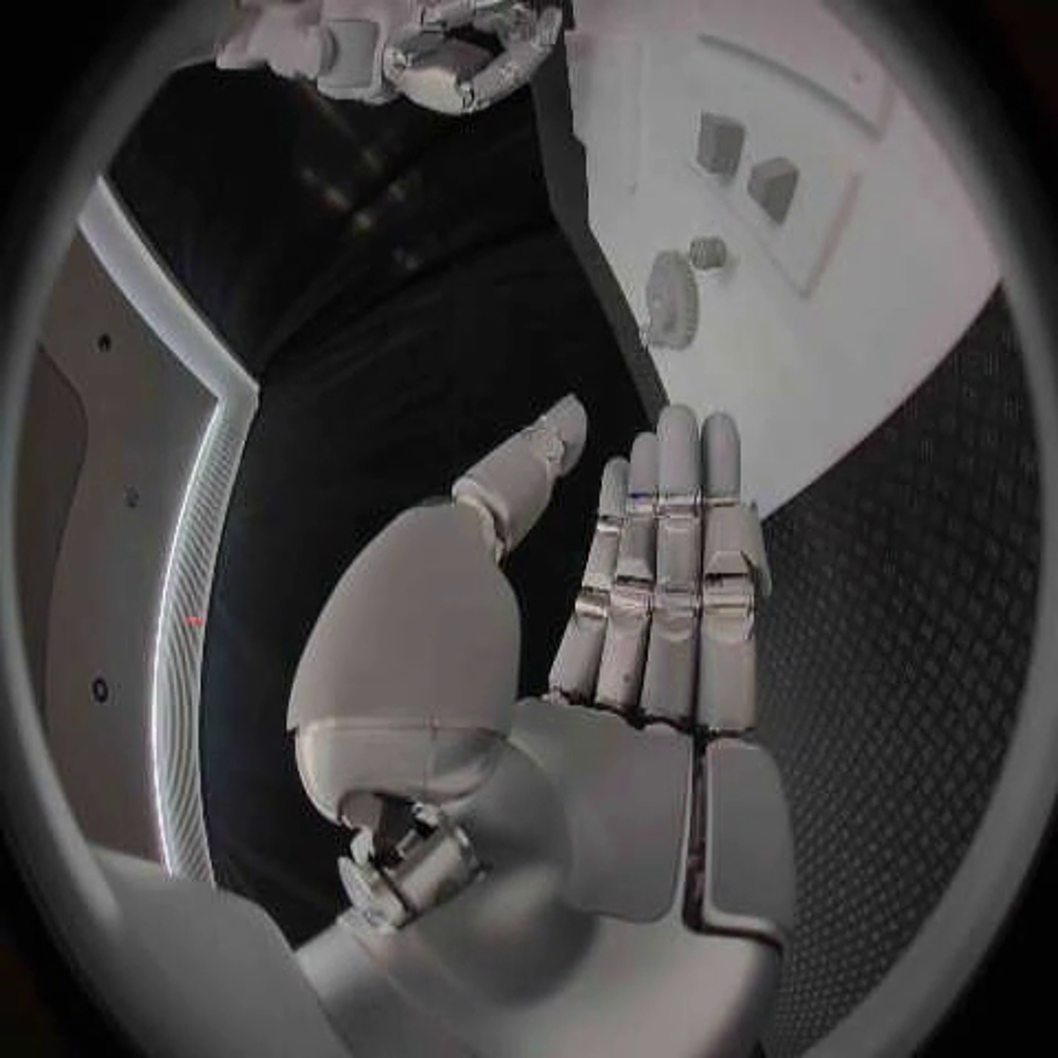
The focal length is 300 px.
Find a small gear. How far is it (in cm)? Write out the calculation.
Position in the image: (671, 287)
Edges: (672, 252), (672, 347)
Size in pixels = 347 - 252 = 95 px
Physical size ≈ 5.9 cm
Depth = focal length · physical size / size in pixels = 300 · 5.9 / 95 = 18.6 cm
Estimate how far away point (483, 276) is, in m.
1.121
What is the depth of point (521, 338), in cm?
94.0
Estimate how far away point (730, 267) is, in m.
0.119
